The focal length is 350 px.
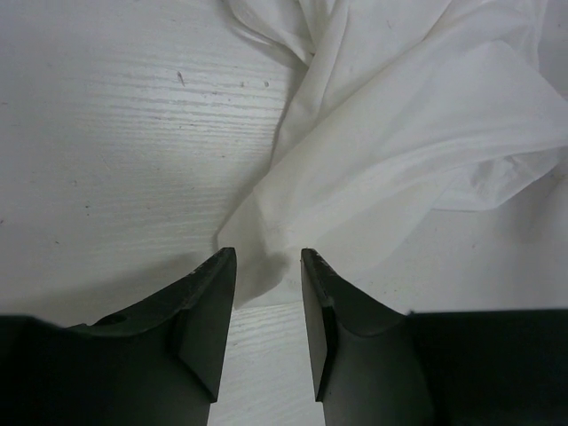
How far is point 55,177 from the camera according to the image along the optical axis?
135mm

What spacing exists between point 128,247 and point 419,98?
18.1 cm

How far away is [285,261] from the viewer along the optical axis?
17.7 cm

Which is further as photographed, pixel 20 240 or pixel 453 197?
pixel 453 197

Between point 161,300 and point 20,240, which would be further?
point 20,240

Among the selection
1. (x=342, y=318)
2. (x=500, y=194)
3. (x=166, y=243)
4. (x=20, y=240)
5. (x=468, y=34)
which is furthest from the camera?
(x=500, y=194)

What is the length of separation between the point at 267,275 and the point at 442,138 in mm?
144

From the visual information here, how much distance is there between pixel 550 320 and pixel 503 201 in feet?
1.008

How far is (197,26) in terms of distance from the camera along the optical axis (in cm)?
15.6

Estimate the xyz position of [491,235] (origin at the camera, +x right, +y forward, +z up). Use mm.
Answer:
(181, 291, -15)

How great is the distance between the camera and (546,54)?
306 mm

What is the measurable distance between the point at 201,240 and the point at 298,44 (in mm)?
115

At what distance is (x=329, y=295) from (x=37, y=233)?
11.7cm

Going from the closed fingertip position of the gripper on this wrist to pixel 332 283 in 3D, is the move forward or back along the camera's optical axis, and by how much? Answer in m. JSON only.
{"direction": "back", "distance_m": 0.049}

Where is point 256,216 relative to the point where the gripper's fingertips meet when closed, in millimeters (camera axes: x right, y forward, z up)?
(-5, 21, 17)

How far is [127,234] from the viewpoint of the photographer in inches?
5.92

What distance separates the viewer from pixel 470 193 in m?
0.267

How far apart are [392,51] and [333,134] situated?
80mm

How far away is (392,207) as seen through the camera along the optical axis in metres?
0.213

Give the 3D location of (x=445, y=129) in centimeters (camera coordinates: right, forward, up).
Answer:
(10.9, 22.1, 5.7)

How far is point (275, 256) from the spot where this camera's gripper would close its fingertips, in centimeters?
2.5

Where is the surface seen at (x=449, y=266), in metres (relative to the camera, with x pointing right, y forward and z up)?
(0.133, 0.266, -0.038)

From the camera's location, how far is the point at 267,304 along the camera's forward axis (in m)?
0.184

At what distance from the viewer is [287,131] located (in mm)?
184

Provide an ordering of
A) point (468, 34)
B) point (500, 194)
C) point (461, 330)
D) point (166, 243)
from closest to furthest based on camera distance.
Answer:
point (461, 330) < point (166, 243) < point (468, 34) < point (500, 194)

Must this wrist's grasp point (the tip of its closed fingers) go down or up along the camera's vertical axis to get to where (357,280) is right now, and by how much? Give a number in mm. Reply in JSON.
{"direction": "down", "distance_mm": 22}
